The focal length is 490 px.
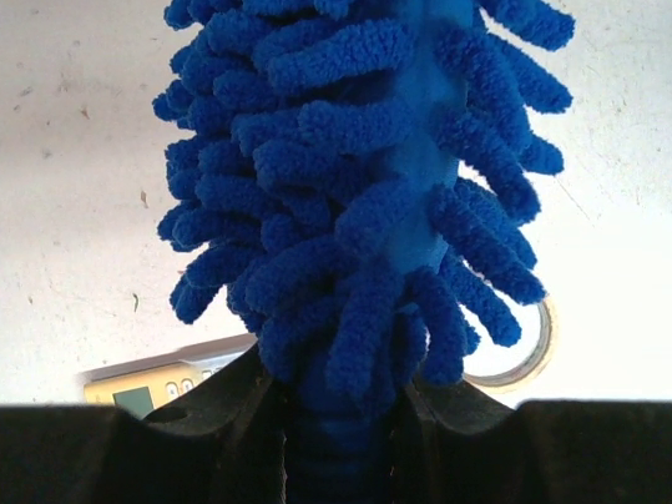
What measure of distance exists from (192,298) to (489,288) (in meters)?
0.064

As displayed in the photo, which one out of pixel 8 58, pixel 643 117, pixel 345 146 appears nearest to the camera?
pixel 345 146

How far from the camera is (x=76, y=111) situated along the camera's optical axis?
0.308m

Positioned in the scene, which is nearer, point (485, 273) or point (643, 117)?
point (485, 273)

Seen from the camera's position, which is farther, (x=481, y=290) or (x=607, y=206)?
(x=607, y=206)

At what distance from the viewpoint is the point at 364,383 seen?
8.5 centimetres

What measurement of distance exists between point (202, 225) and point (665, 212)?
38.8 centimetres

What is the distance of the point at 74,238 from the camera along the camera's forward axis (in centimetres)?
31.5

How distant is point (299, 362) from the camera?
99 mm

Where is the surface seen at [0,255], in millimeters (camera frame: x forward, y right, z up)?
(310, -212, -2)

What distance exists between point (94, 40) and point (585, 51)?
1.089 ft

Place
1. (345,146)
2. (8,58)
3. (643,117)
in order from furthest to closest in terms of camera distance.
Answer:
(643,117) > (8,58) > (345,146)

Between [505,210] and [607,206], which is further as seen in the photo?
[607,206]

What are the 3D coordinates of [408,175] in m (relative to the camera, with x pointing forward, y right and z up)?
(0.090, 0.013, 0.014)

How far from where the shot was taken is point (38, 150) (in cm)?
30.7

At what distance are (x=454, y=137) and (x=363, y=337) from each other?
40 millimetres

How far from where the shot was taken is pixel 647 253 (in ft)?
1.217

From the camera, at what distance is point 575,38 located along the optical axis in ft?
1.139

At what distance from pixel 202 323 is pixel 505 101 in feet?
0.922

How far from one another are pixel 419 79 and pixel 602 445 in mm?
72

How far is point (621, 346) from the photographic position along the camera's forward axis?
1.230 feet

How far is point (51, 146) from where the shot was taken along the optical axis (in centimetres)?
30.8

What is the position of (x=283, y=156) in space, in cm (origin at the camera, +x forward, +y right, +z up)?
(8.8, -0.9, 1.7)
